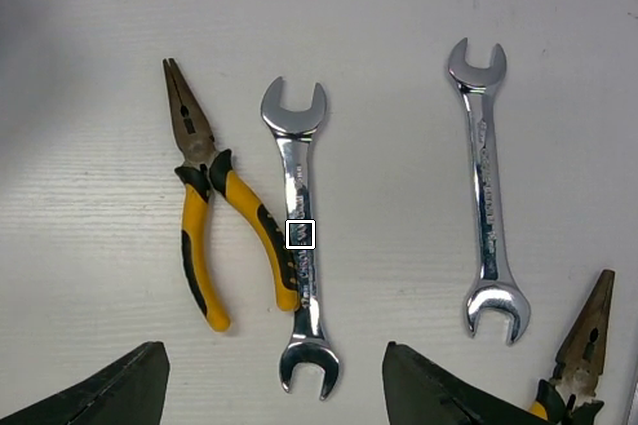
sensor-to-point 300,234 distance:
28.6 cm
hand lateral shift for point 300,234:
Right by 1.5 cm
